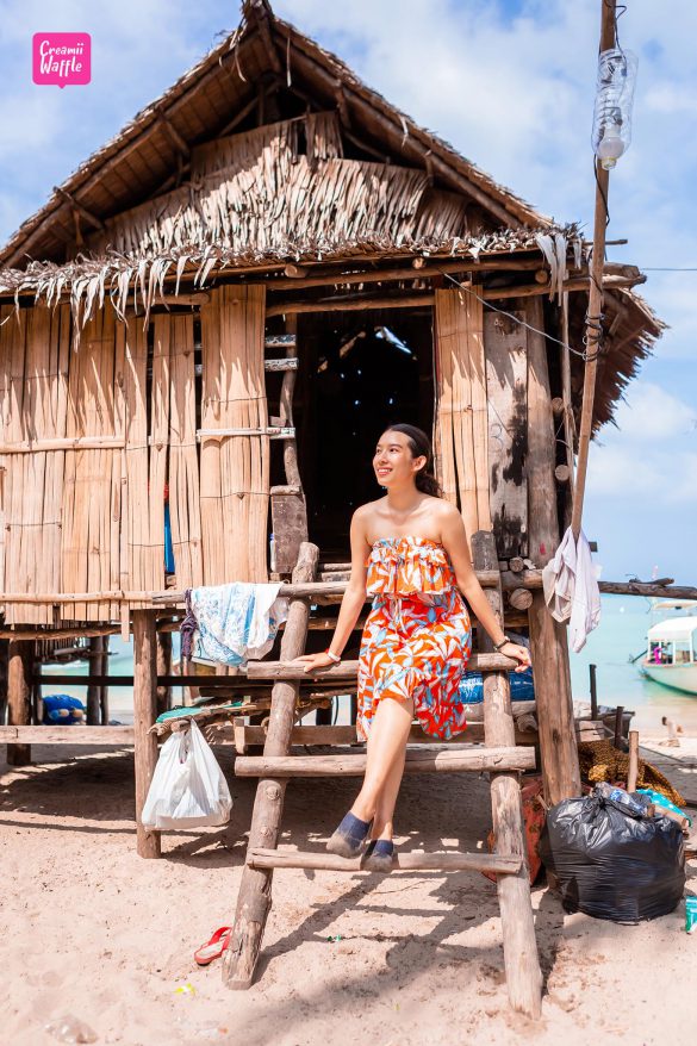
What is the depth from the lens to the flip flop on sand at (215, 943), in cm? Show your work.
Opposite edges: (232, 928), (198, 965)
True size across the line of sight ≈ 22.9 cm
Apparent size = sqrt((232 - 198)^2 + (965 - 928)^2) = 50 px
Focal length ≈ 740 px
Depth = focal length * true size / apparent size = 740 * 22.9 / 50 = 338.9 cm
